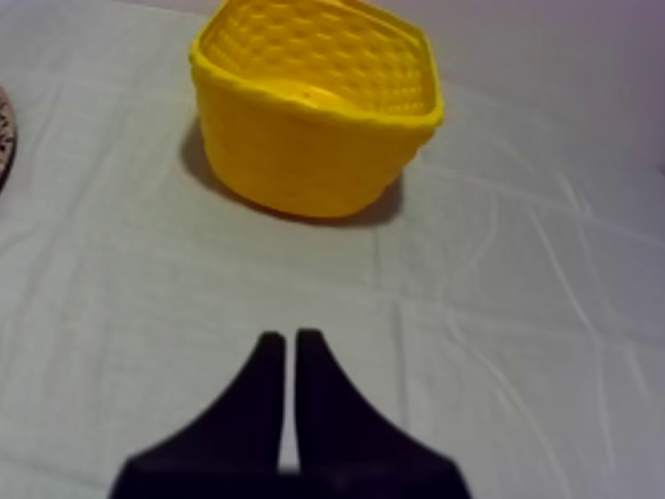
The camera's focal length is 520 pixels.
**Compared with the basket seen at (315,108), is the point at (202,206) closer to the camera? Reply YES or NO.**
NO

